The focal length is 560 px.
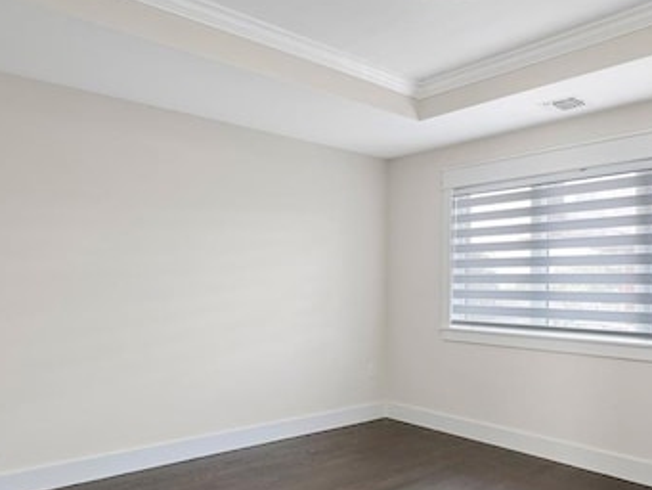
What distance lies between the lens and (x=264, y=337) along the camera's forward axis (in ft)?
14.4

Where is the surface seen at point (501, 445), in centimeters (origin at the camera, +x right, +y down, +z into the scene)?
(137, 157, 434)

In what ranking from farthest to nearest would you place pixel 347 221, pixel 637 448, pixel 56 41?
pixel 347 221 > pixel 637 448 > pixel 56 41

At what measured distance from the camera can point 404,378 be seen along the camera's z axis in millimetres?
5193

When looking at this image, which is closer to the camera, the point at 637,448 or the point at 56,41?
the point at 56,41

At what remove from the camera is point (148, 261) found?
12.4ft

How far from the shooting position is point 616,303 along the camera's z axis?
12.7ft

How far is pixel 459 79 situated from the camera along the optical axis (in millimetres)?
3863

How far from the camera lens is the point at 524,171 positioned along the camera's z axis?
4.38m

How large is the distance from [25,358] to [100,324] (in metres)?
0.47

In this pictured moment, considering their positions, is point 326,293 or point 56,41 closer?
point 56,41

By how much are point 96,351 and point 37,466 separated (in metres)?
0.74

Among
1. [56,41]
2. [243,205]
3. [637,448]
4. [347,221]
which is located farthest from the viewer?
[347,221]

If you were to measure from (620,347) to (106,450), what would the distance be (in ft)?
11.3

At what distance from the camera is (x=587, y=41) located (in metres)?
3.24

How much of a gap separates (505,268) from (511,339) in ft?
1.90

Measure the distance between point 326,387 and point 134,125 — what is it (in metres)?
2.63

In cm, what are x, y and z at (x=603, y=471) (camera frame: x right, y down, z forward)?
(186, 153, 374)

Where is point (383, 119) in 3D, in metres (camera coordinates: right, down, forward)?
(0.41, -0.89, 4.12)

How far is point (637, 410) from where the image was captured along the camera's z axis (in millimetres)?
3647

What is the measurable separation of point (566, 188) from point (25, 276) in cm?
371

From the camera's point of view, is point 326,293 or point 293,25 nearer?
point 293,25

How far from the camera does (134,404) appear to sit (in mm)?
3657
